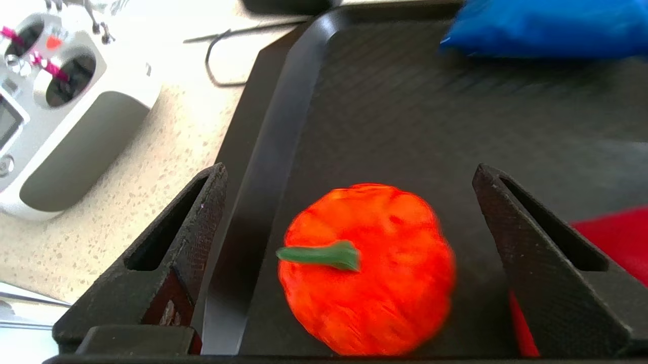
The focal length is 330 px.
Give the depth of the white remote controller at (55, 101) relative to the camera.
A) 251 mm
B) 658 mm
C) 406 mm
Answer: A)
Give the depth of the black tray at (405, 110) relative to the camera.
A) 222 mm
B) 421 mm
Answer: A)
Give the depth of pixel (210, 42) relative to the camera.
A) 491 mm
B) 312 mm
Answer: B)
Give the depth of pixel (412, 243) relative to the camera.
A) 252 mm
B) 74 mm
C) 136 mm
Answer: C)
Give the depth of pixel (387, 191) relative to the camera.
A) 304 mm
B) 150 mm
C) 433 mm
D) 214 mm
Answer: B)
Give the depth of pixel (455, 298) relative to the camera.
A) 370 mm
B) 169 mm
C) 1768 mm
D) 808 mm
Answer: B)
